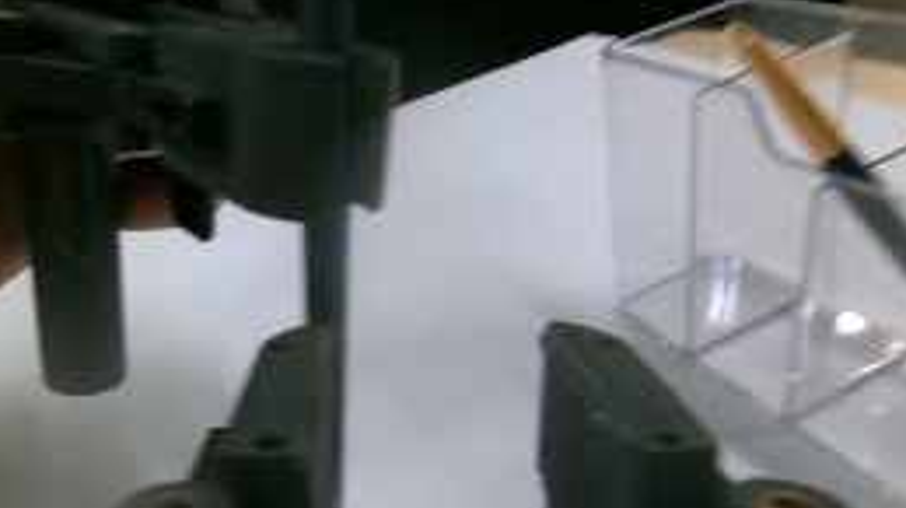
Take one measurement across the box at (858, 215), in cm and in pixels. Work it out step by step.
Physical size ≈ 12.9 cm
Endpoints: (858, 12), (858, 467)
Apparent size = 467 − 12 = 455 px
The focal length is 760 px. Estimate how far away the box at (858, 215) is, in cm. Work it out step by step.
Depth = focal length × physical size ÷ apparent size = 760 × 12.9 ÷ 455 = 21.5 cm
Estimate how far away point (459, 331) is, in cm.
30.4
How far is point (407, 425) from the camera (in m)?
0.267
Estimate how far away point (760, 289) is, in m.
0.214
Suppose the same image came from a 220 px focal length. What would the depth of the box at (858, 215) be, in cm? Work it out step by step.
Depth = focal length × physical size ÷ apparent size = 220 × 12.9 ÷ 455 = 6.2 cm
